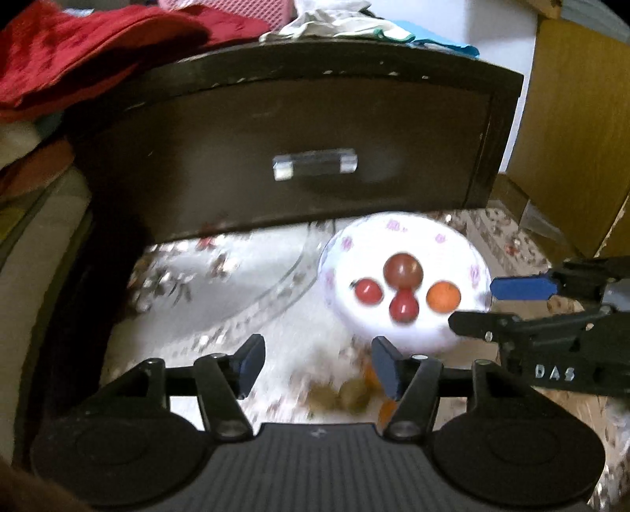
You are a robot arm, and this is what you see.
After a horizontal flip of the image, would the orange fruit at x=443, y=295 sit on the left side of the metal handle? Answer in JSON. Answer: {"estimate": "yes"}
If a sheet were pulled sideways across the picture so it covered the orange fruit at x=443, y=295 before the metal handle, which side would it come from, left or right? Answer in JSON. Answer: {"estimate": "right"}
